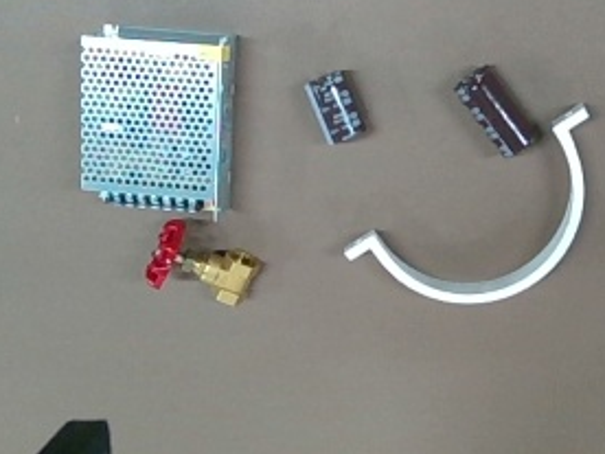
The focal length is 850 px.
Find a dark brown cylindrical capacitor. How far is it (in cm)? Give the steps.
Position in the image: (483, 91)
Opposite edges: (469, 73), (523, 148)
Size in the image = sqrt((523 - 469)^2 + (148 - 73)^2) = 92 px
Physical size: about 6.3 cm
Depth = focal length * physical size / size in the image = 850 * 6.3 / 92 = 58.2 cm
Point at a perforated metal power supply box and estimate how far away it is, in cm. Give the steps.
Position in the image: (156, 86)
Opposite edges: (152, 207), (159, 29)
Size in the image = sqrt((159 - 152)^2 + (207 - 29)^2) = 178 px
Physical size: about 12.4 cm
Depth = focal length * physical size / size in the image = 850 * 12.4 / 178 = 59.2 cm
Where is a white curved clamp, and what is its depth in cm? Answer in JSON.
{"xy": [424, 284], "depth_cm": 61.4}
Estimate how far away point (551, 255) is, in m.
0.600
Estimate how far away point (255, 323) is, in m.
0.648
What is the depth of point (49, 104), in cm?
62.7
